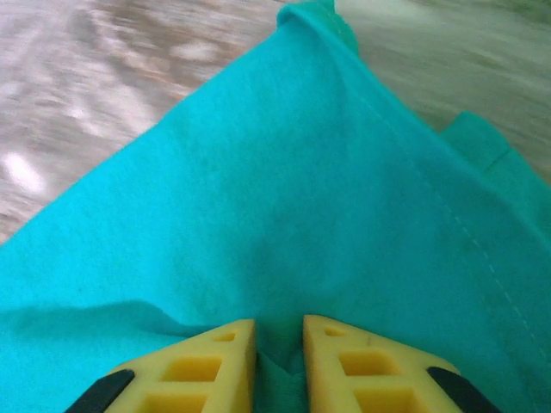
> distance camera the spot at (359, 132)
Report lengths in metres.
Roughly 0.103 metres.
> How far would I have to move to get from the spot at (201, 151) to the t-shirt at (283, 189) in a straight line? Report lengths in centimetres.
About 3.3 centimetres, straight-line.
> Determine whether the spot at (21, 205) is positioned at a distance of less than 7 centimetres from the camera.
No
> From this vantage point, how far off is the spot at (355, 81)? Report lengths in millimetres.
I'd say 106 millimetres.
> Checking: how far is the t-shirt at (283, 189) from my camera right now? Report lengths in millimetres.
Close to 107 millimetres.
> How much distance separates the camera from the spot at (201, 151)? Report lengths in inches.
4.6 inches or so.
